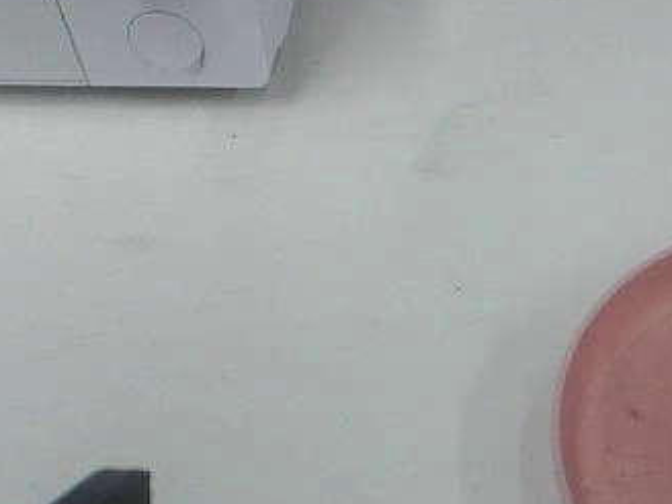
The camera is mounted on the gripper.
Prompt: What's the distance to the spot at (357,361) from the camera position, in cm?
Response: 42.1 cm

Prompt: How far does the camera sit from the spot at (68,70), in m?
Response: 0.532 m

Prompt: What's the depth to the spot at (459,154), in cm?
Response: 49.9 cm

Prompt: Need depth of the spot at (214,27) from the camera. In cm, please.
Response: 49.9 cm

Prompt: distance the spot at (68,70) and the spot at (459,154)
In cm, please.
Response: 19.9 cm

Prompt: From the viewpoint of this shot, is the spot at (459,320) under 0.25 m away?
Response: no

